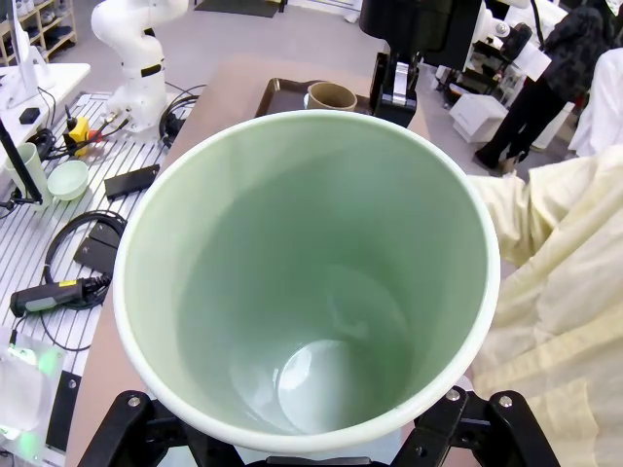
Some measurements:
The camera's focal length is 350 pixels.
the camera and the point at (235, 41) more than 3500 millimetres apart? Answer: No
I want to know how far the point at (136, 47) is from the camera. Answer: 684 millimetres
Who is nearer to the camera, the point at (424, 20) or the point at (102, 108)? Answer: The point at (424, 20)
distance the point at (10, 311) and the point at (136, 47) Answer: 671 millimetres
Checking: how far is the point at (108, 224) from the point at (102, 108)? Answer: 486 millimetres
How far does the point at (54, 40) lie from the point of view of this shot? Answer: 2260 millimetres
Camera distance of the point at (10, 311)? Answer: 537 millimetres
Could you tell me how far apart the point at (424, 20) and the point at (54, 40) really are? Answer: 3686 millimetres
